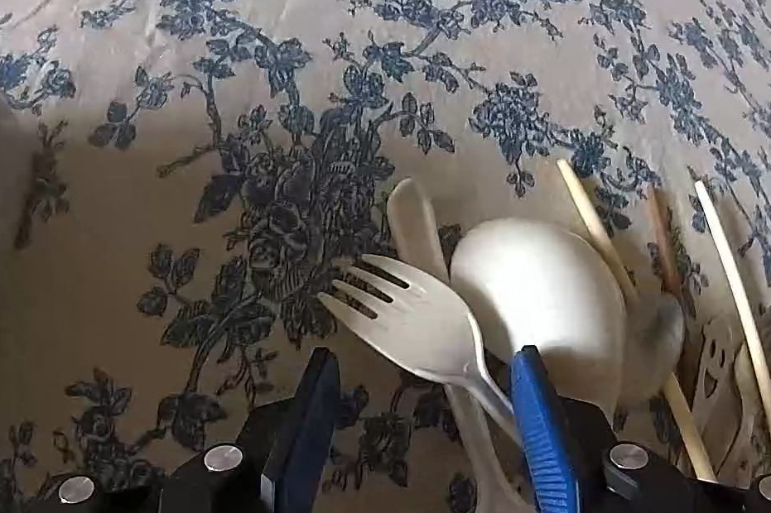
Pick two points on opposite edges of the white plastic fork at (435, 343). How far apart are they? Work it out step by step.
Real span ≈ 2.3 cm
Edges: (415, 375), (463, 300)
Apparent span = √((463 - 415)² + (375 - 300)²) = 89 px
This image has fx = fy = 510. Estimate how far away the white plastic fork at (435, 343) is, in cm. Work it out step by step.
Distance = focal length · real span / apparent span = 510 · 2.3 / 89 = 13.2 cm
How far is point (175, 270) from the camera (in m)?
0.13
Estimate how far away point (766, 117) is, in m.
0.26
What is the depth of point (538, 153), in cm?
18.5
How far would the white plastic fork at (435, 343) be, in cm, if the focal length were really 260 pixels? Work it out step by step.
Distance = focal length · real span / apparent span = 260 · 2.3 / 89 = 6.7 cm
